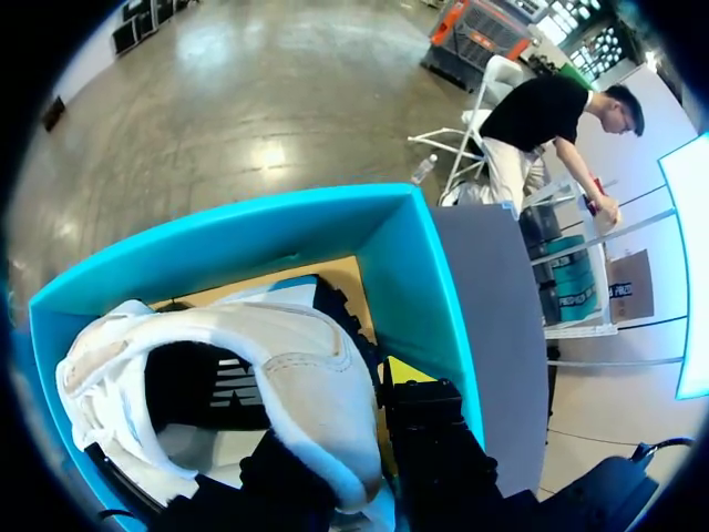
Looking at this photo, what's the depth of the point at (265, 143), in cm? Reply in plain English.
The point at (265, 143) appears at a camera distance of 107.7 centimeters.
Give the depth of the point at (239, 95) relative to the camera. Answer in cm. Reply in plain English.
In camera coordinates, the point at (239, 95) has a depth of 107.9 centimeters.
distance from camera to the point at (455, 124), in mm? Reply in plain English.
In camera coordinates, the point at (455, 124) has a depth of 1603 millimeters.
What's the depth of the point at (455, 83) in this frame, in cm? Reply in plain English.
The point at (455, 83) is at a depth of 183.9 centimeters.
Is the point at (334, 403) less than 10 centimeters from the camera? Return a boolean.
true
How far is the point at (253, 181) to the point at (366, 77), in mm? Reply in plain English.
The point at (366, 77) lies at a distance from the point at (253, 181) of about 1361 millimeters.
